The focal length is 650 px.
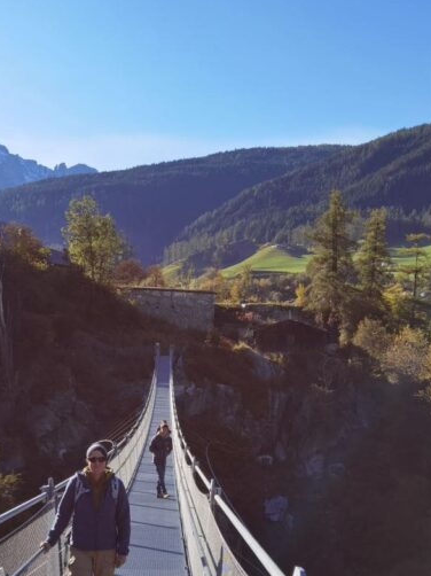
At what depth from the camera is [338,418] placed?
3762 cm

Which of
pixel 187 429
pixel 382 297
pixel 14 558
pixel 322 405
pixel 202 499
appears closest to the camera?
pixel 14 558

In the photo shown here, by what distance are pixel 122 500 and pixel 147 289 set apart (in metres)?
37.8

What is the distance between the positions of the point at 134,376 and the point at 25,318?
22.3 feet

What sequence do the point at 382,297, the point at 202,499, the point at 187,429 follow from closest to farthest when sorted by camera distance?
the point at 202,499 < the point at 187,429 < the point at 382,297

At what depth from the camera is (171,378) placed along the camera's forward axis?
26581 mm

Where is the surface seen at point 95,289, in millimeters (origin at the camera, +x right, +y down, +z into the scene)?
(-7461, 178, 40021)

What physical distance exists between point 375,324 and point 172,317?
1274 cm

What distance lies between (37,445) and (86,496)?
26.4 m

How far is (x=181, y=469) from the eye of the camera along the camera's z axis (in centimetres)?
990

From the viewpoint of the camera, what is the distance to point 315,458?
36236 millimetres

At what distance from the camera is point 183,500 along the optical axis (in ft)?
30.2

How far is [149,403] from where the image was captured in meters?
22.9

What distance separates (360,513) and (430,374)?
939 centimetres

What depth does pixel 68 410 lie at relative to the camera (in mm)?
30715

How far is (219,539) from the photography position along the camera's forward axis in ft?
14.6

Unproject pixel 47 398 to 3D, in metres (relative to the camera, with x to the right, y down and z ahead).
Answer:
(-8.32, 5.48, 31.03)

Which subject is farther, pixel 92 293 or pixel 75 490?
pixel 92 293

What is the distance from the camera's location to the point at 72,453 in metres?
28.9

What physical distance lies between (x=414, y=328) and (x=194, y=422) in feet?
79.0

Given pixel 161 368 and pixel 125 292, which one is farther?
pixel 125 292

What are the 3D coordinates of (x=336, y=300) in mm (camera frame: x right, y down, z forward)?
(8032, 979, 44475)
